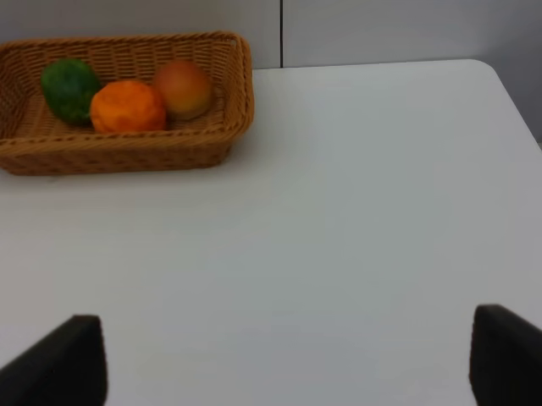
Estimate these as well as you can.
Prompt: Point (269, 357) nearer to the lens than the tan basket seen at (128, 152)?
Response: Yes.

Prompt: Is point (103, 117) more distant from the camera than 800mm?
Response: No.

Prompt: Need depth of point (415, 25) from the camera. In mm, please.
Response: ~651mm.

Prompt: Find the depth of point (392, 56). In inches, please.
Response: ~26.9in.

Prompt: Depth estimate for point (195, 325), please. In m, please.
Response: ~0.423m.

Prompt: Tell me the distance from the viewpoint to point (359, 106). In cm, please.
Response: ~62.4cm.

